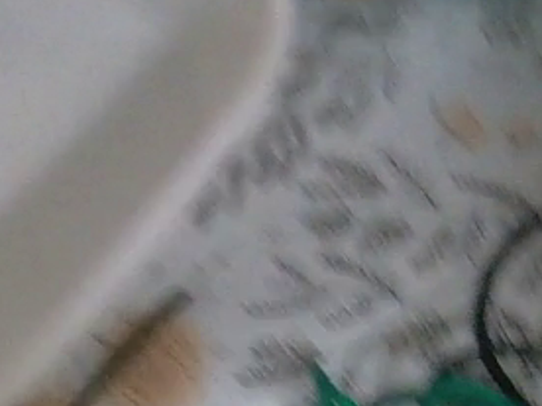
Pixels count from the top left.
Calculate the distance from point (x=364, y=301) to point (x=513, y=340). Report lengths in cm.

A string stretched from point (x=364, y=301) to point (x=513, y=340) would measure 4.3 centimeters.

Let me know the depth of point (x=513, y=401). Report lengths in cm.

Point (x=513, y=401) has a depth from the camera of 21.4 centimeters.

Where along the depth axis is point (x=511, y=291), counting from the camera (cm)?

The camera depth at point (x=511, y=291) is 22.9 centimeters.

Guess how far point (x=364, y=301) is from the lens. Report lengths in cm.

The distance from the camera to point (x=364, y=301) is 22.2 centimeters.

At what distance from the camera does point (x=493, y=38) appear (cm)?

Point (x=493, y=38) has a depth from the camera of 25.7 centimeters.

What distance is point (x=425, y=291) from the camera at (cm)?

Relative to the camera, point (x=425, y=291) sits at a depth of 22.6 centimeters.

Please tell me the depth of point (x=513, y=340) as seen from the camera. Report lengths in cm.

The depth of point (x=513, y=340) is 22.4 centimeters.

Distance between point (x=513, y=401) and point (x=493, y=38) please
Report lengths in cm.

A string stretched from point (x=513, y=401) to point (x=493, y=38) would measure 11.4 centimeters.

